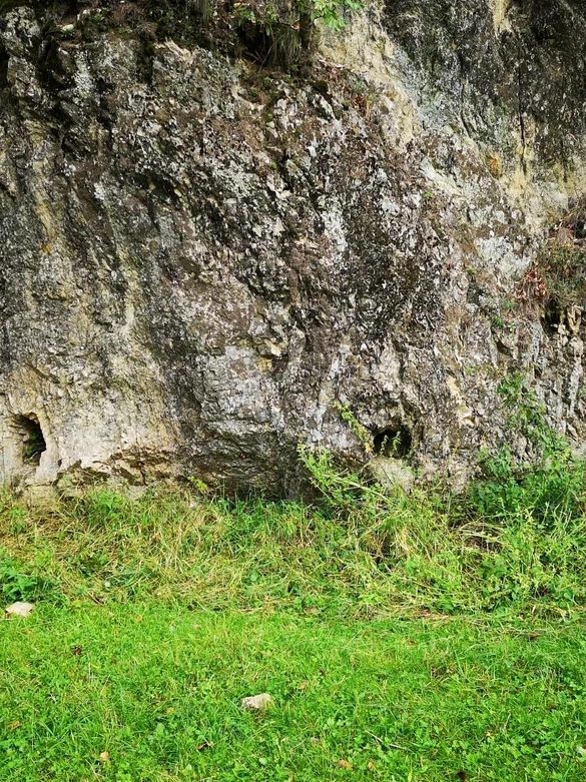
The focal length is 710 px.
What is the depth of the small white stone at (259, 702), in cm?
381.2
